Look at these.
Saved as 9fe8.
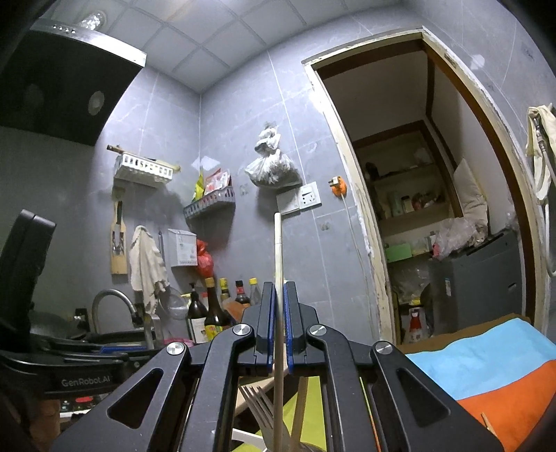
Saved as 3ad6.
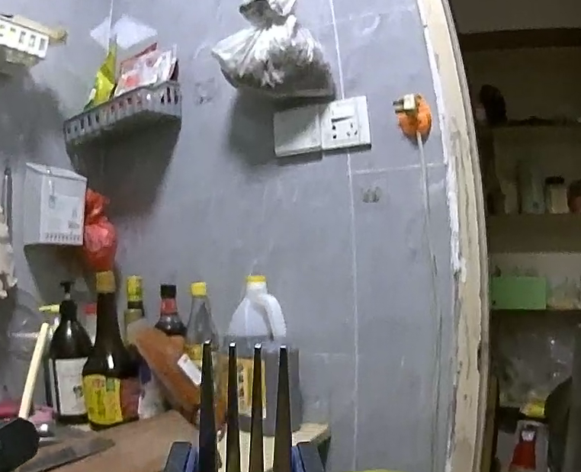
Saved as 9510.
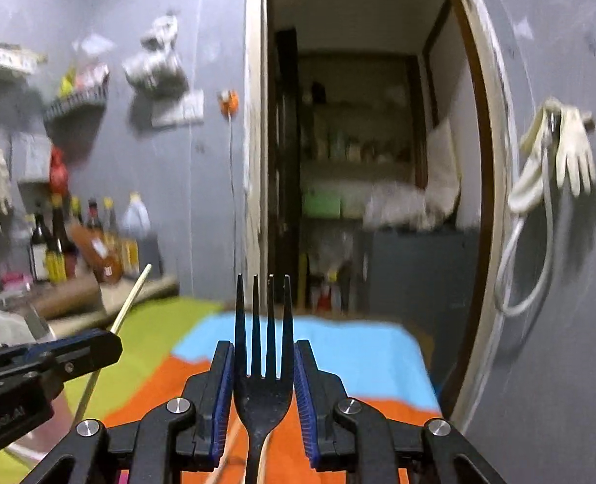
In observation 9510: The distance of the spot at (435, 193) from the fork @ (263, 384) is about 162 cm.
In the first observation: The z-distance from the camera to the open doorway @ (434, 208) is 154 cm.
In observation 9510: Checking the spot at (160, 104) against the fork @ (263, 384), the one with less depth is the fork @ (263, 384).
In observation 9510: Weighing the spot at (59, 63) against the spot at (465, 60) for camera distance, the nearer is the spot at (59, 63).
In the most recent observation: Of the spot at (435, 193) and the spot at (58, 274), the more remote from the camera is the spot at (435, 193).
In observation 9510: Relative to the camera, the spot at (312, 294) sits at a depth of 199 cm.
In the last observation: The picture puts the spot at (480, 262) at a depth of 81 cm.
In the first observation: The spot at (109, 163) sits 65 cm from the camera.
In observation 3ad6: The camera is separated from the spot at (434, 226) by 71 cm.
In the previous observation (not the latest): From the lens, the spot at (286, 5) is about 76 cm away.
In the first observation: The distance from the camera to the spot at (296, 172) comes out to 78 cm.
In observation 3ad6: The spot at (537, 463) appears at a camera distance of 135 cm.
